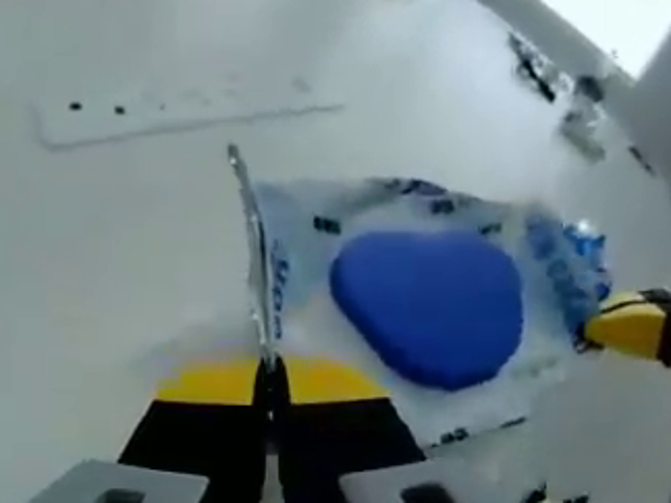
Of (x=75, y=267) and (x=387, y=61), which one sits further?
(x=387, y=61)

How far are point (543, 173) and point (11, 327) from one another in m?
0.656

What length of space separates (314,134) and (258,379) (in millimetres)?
305

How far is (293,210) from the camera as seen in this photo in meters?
0.171

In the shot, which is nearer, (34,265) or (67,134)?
(34,265)

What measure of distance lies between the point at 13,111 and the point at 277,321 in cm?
24.6

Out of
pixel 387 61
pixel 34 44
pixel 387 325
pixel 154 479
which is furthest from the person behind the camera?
pixel 387 61

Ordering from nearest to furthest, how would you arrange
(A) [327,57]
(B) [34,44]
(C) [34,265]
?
(C) [34,265] < (B) [34,44] < (A) [327,57]

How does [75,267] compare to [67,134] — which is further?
[67,134]

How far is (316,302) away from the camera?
0.507ft

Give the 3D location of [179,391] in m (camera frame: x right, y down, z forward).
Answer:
(-0.034, 0.033, 0.093)

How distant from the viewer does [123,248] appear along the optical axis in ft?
0.739

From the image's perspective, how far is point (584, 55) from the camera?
1.870 m

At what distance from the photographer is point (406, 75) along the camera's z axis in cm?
57.5

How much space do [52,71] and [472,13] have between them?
1399 mm

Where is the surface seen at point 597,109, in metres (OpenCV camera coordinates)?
(0.999, -0.463, 1.376)

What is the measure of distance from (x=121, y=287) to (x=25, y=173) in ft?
0.317

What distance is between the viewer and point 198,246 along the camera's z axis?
0.826 ft

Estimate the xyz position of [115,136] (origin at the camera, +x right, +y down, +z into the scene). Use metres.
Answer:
(-0.149, -0.076, 0.267)

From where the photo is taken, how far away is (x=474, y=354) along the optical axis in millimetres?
173

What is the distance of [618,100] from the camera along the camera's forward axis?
6.101 ft

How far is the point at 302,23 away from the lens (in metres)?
0.529

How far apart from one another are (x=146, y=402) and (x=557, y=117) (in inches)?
39.59
